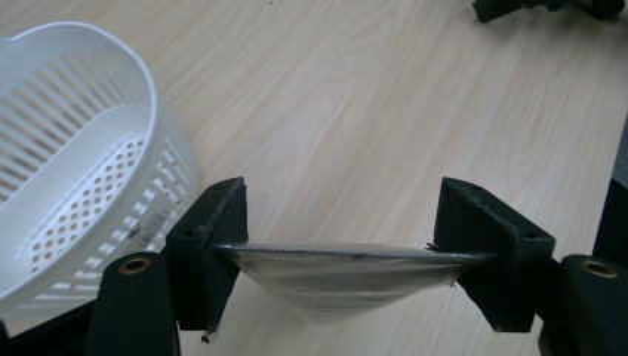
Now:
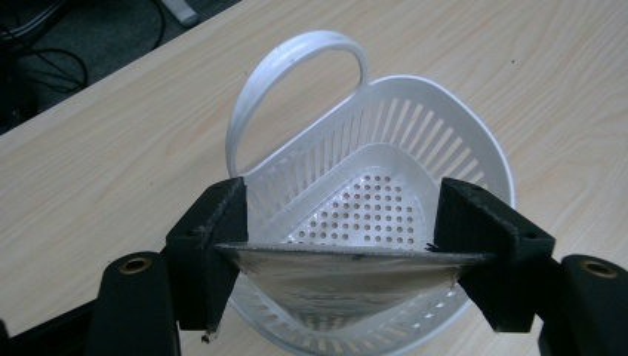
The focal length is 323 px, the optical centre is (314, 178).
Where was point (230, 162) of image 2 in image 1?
out of view
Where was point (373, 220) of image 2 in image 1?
hidden
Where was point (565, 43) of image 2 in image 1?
out of view
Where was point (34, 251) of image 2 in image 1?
out of view
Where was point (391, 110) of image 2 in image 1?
[80, 65]
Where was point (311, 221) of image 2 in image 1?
[73, 203]
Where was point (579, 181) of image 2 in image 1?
[337, 95]
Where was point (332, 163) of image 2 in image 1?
[57, 135]
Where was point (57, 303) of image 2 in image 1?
out of view
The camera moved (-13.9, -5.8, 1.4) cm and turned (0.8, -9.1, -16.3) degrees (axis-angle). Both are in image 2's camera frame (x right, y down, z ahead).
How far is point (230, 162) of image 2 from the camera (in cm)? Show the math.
Match in image 1: out of view, so can't triangulate
Depth by eye ≈ 14.1 cm
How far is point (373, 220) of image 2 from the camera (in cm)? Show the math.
Match in image 1: hidden, so can't triangulate
Depth by eye ≈ 25.4 cm
